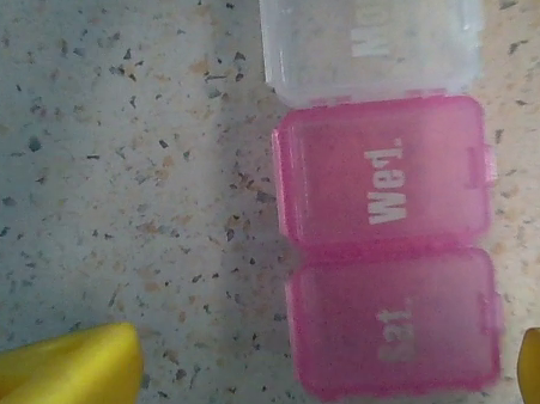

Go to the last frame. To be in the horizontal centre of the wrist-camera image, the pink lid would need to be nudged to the left.
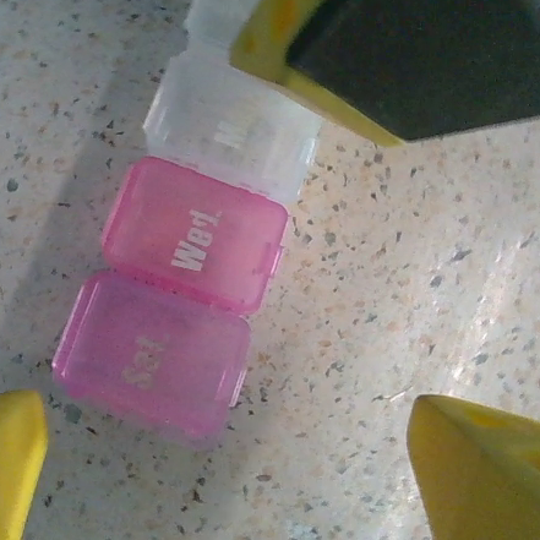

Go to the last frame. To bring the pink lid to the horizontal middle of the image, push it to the right.
